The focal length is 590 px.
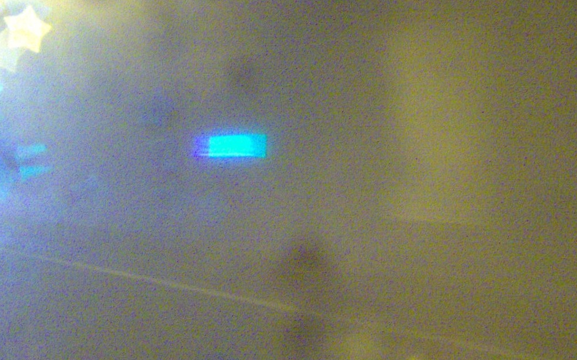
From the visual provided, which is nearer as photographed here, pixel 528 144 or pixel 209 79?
pixel 528 144

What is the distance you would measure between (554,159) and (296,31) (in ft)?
10.4

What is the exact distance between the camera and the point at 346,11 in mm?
6865

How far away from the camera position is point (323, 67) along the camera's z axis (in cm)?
716

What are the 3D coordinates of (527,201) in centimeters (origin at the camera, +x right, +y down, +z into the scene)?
(222, 19, 597)

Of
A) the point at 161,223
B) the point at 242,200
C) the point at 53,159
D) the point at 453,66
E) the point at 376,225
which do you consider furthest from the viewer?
the point at 53,159

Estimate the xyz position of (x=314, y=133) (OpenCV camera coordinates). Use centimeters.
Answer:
(30, -56, 731)

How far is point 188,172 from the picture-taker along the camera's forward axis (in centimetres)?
834

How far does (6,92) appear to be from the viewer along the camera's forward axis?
36.1 feet

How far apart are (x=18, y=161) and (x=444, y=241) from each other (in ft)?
26.8

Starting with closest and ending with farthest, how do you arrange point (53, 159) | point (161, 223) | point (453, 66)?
point (453, 66)
point (161, 223)
point (53, 159)

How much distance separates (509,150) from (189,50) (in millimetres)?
4415

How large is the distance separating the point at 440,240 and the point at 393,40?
2135mm

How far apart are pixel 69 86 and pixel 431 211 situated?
21.4ft

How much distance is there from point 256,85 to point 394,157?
207 centimetres

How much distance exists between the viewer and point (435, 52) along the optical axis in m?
6.42

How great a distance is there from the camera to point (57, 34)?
9.81m

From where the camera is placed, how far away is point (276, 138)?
24.9ft

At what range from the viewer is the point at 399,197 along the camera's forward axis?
21.8ft

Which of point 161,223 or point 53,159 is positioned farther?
point 53,159

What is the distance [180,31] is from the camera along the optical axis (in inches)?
326

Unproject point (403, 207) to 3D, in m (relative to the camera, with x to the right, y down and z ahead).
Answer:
(1.20, 0.28, 6.62)
